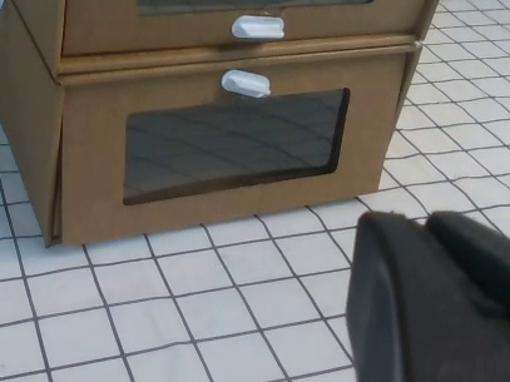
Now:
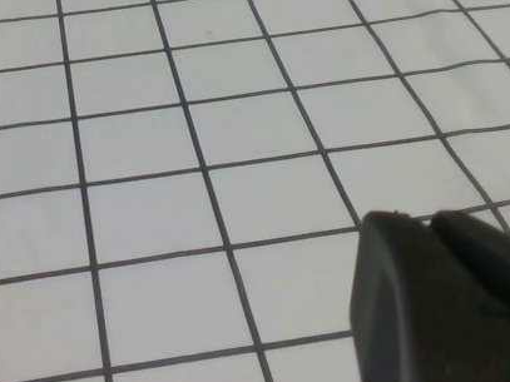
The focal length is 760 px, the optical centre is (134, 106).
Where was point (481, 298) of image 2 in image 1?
on the gripper
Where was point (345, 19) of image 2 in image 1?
[108, 350]
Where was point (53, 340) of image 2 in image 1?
out of view
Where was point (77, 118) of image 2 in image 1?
out of view
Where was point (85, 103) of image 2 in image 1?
out of view
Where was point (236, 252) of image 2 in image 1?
out of view
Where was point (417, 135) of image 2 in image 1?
out of view
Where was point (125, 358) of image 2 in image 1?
out of view
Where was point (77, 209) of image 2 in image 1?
out of view
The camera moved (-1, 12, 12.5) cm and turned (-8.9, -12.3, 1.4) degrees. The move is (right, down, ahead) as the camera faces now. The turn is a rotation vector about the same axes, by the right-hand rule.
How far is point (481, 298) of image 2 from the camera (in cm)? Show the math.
In image 1: it moves with the camera, so can't triangulate
Depth ≈ 9.1 cm
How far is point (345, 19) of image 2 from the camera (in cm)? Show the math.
In image 1: (108, 350)
Lens distortion: small
With the camera's turn undone = (108, 350) rotated by (8.9, 12.3, -1.4) degrees = (275, 226)
Disparity in y = 226 - 19 = 207 px
Pixels from centre = 226 - 106 = 120 px
Depth = (focal length × move down - pixels from centre × move ahead) / disparity = (760 × 12 - 120 × 12.5) / 207 = (9120 - 1500) / 207 = 7620 / 207 = 36.8 cm
